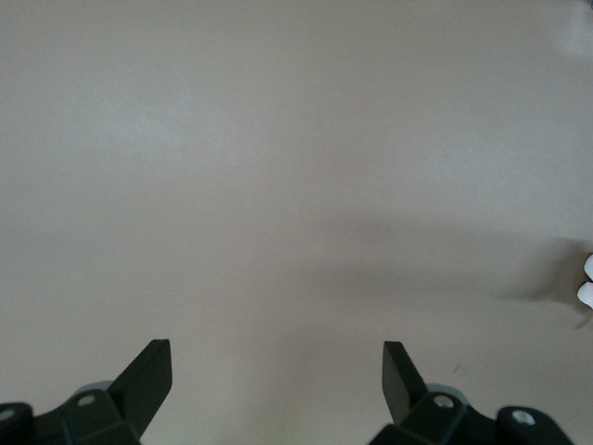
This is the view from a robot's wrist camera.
Operator: the camera and pixel (56, 182) less than 0.3 m apart?
A. Yes B. No
Robot: B
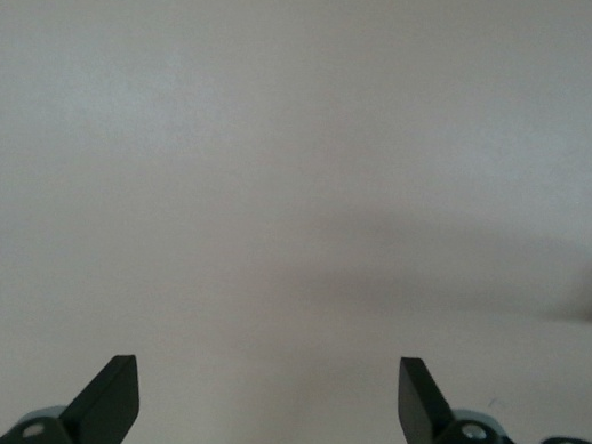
Operator: the camera and pixel (191, 293) less than 2 m apart?
A. No B. Yes
Robot: B
